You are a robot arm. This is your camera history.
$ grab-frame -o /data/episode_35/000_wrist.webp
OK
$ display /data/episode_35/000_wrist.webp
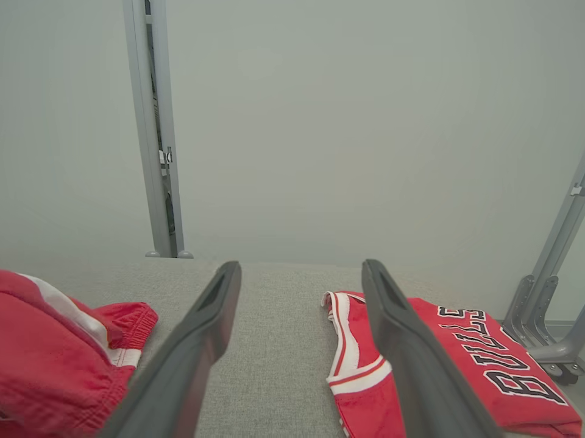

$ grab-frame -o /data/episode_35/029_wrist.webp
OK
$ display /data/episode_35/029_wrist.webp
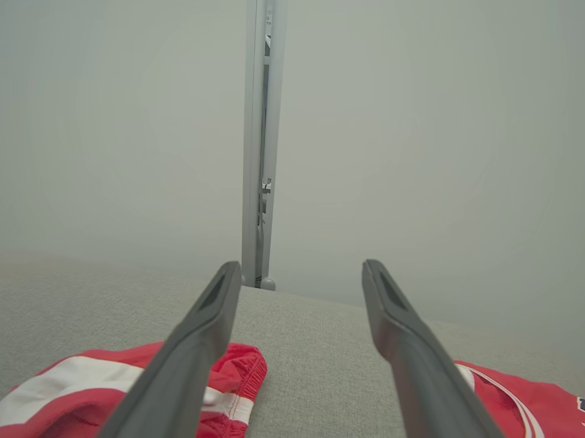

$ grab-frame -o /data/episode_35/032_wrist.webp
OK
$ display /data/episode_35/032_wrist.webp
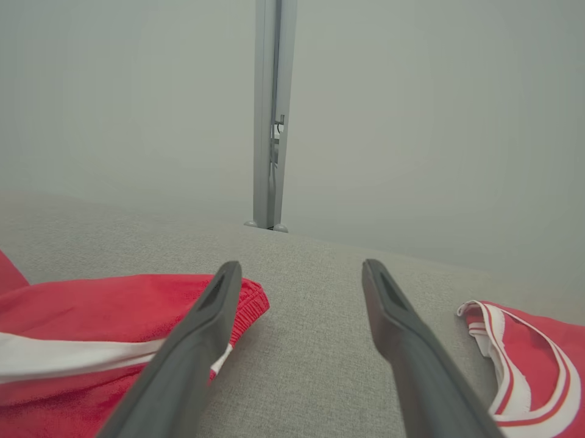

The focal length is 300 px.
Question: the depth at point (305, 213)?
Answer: 73.0 cm

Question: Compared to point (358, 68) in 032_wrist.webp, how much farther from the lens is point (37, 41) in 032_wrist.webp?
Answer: 12.4 cm

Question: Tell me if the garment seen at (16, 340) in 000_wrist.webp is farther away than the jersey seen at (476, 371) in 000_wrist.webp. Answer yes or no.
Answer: no

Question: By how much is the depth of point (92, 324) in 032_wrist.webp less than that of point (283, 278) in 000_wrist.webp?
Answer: 22.2 cm

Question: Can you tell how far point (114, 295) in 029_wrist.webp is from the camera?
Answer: 39.8 cm

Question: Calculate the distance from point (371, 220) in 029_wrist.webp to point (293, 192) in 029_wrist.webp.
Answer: 18.6 cm

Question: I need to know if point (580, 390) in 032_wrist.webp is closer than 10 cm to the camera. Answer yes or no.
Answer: no

